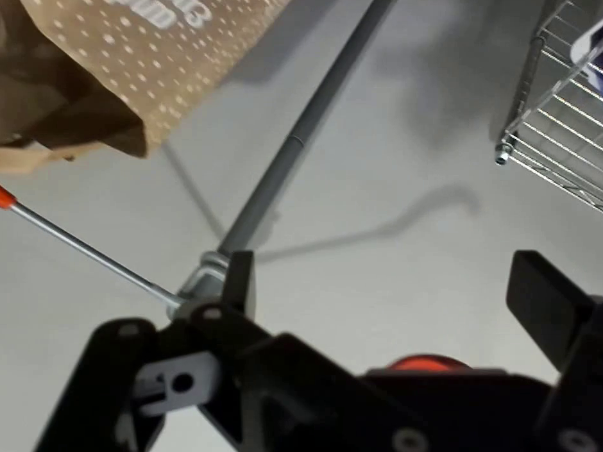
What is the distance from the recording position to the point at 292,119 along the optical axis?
0.844 m

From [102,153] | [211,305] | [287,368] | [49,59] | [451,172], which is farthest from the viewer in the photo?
[451,172]

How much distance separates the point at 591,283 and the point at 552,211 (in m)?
0.146

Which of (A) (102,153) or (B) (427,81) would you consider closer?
(A) (102,153)

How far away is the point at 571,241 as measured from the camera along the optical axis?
0.872 meters

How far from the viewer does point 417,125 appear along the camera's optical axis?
91.9 centimetres

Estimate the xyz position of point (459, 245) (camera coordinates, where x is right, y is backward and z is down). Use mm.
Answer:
(269, -805, 33)

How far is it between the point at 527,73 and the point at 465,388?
0.921m

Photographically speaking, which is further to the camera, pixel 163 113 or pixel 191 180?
pixel 191 180

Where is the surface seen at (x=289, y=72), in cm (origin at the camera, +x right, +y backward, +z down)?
(-2.3, -89.7, -29.2)

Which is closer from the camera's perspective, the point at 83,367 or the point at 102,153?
the point at 83,367

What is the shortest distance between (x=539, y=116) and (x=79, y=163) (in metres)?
0.861

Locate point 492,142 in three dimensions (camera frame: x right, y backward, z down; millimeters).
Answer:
(381, -946, -167)

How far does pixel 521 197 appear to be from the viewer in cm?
89.5

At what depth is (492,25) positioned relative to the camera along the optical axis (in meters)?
1.135

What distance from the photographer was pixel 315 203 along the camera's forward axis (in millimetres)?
774

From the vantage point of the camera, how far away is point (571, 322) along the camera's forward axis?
12.8 cm

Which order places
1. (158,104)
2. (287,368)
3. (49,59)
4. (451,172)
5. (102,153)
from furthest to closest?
(451,172)
(102,153)
(49,59)
(158,104)
(287,368)

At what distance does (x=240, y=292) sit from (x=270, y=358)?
0.038 meters

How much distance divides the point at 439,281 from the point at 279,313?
0.270 m

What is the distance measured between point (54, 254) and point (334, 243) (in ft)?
1.320

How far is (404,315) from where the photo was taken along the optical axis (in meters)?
0.717

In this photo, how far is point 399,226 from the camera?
0.794 metres
